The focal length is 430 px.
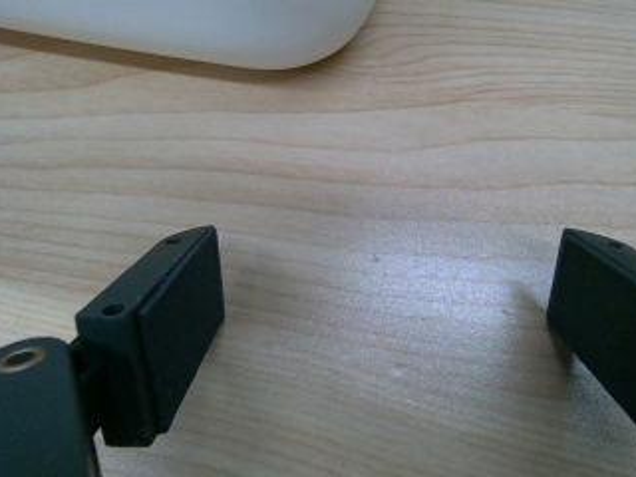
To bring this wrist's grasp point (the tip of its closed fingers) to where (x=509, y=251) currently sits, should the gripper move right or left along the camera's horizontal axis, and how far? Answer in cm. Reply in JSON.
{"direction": "right", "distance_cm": 3.1}

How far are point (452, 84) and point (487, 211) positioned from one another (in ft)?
0.156

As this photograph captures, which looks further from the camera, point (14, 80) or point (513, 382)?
point (14, 80)

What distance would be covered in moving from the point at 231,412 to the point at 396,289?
1.80 inches

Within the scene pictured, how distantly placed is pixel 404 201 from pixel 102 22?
101 millimetres

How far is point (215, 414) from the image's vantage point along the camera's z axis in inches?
3.66

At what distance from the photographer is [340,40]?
0.130 m

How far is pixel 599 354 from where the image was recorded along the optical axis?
0.072 meters

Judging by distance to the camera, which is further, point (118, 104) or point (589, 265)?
point (118, 104)

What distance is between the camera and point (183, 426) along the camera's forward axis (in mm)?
93

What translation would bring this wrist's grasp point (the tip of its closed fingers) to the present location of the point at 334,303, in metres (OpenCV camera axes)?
(-0.013, 0.009, -0.009)

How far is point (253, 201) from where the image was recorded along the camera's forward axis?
118 millimetres

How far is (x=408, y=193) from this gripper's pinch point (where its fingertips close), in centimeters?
2.0

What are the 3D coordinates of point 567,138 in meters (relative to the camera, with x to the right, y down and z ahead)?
(0.074, -0.030, 0.122)

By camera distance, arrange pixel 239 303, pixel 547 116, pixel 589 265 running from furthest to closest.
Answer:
1. pixel 547 116
2. pixel 239 303
3. pixel 589 265

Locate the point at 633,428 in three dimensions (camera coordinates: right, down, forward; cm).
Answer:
(6.6, 4.0, 8.5)

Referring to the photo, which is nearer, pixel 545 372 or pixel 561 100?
pixel 545 372

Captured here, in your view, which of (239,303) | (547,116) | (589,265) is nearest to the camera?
(589,265)

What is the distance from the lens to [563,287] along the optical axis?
0.266 feet

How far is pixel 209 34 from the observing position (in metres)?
0.122

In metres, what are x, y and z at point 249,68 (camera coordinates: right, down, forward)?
(-0.022, -0.055, 0.142)

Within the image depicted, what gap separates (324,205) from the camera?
0.116 metres

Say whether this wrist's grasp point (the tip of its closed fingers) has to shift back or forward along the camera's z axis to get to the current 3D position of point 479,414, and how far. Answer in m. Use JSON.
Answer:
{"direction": "back", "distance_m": 0.023}

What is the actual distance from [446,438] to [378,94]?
0.323 ft

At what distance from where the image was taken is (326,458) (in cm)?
8.7

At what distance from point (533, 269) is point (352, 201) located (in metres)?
0.049

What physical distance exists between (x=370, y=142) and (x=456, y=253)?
0.136ft
